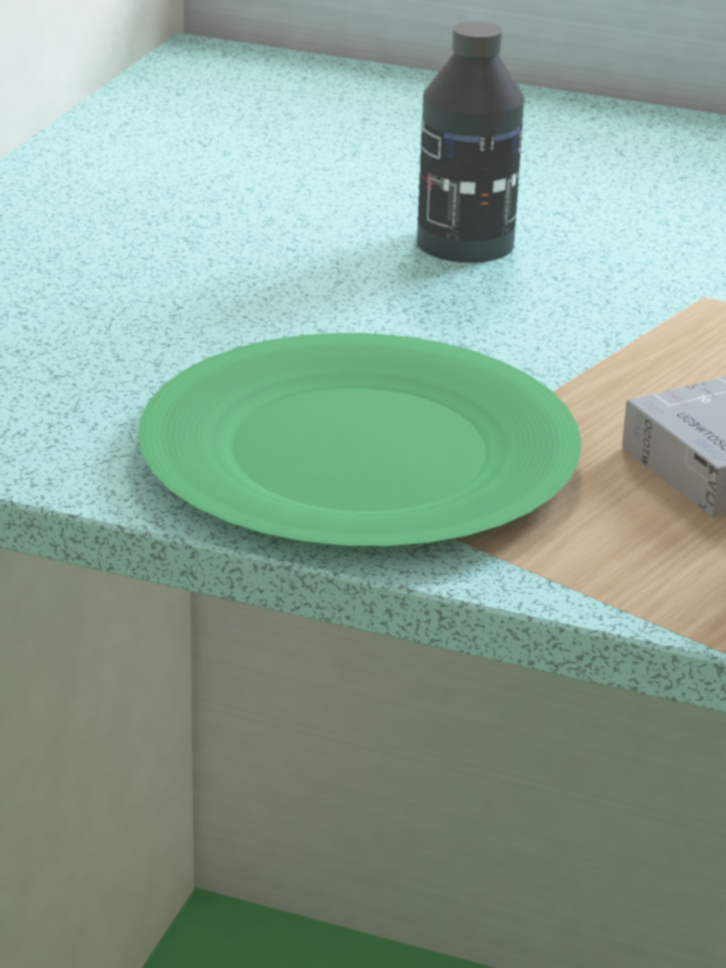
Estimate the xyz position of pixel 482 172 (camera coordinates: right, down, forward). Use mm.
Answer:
(73, -191, 1362)

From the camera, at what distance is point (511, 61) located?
169.1 cm

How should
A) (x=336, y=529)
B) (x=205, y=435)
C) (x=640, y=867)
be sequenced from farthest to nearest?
1. (x=640, y=867)
2. (x=205, y=435)
3. (x=336, y=529)

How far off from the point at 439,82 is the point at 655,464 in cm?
32.2

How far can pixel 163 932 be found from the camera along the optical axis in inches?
84.59

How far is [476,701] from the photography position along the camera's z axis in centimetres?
198.5

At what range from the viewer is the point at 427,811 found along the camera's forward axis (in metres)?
2.064

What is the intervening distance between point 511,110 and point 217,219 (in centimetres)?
21.2

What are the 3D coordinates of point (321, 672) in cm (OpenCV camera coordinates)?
(-3.8, 17.2, 203.1)

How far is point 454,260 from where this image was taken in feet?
4.569

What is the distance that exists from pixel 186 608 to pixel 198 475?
3.011 ft

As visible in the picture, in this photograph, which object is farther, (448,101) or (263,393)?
(448,101)

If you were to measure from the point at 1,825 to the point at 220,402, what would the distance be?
65.4cm

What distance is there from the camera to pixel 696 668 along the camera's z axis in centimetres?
102.5

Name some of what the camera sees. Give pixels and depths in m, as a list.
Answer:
- bottle [470, 151]: 1.355 m

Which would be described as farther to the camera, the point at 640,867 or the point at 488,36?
the point at 640,867

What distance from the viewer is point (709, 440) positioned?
3.732 ft

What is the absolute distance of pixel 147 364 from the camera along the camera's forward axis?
125.9 cm
